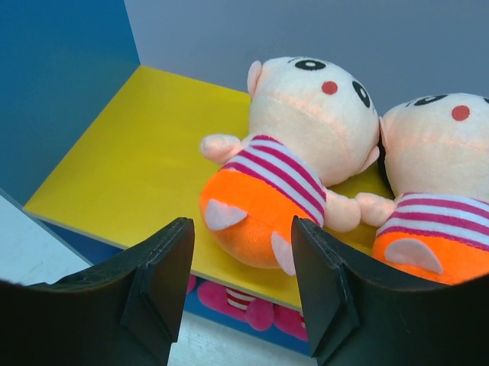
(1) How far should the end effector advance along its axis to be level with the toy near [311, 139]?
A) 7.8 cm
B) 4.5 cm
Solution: A
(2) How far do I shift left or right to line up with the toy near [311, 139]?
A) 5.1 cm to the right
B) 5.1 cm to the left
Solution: A
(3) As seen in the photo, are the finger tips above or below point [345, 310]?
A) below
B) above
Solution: B
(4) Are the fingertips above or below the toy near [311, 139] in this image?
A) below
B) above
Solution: A
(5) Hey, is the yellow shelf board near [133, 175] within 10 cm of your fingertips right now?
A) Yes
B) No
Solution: B
